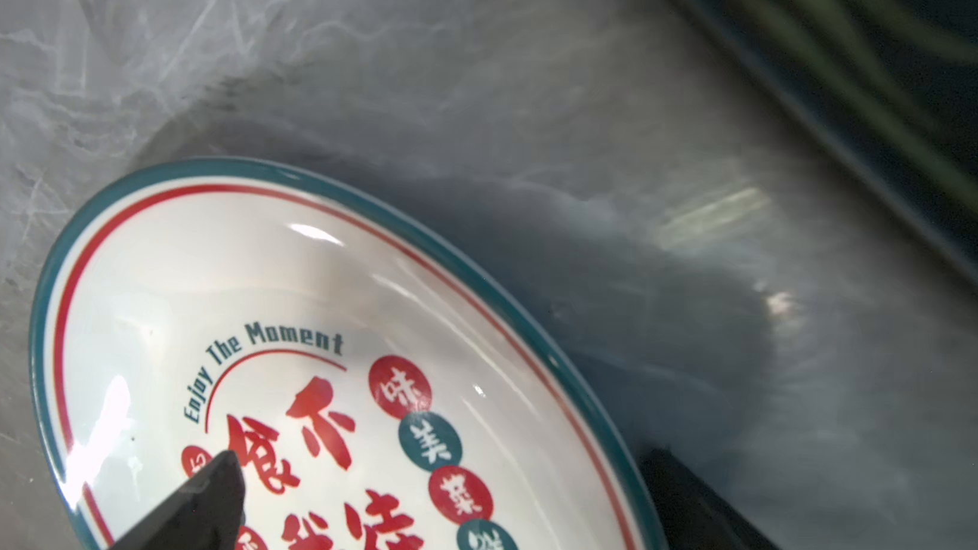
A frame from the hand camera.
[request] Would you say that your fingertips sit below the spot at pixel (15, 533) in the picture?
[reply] No.
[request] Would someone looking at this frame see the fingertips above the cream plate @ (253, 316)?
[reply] No.
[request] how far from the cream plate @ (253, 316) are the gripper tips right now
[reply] About 63 mm from the cream plate @ (253, 316).
